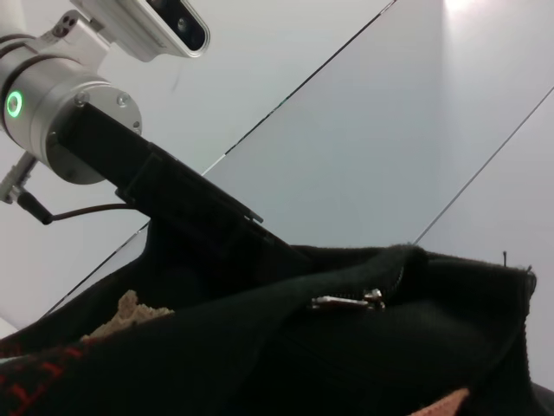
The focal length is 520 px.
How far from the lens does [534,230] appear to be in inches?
26.46

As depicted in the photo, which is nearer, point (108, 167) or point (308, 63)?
point (108, 167)

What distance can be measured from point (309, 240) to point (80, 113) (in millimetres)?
549

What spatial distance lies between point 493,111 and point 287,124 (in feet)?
1.068

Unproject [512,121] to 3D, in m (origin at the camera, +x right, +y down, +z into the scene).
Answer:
(0.338, -0.128, 0.777)

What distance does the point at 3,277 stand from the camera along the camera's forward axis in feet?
2.482

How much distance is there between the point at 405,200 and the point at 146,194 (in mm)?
594

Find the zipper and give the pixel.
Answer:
[351, 302]

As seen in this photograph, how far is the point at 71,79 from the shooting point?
0.789ft

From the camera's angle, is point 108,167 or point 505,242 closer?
point 108,167

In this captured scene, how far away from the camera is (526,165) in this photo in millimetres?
729

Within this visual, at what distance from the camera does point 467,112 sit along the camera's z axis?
0.808 metres

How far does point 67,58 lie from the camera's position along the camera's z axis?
262 millimetres

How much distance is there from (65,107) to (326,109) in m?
0.693

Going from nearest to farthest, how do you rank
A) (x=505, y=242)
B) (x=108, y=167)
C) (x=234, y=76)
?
(x=108, y=167), (x=505, y=242), (x=234, y=76)

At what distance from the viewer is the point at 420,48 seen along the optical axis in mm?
909

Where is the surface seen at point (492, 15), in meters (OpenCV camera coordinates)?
(0.358, -0.332, 0.907)

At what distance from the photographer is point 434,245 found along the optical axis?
69.4 centimetres
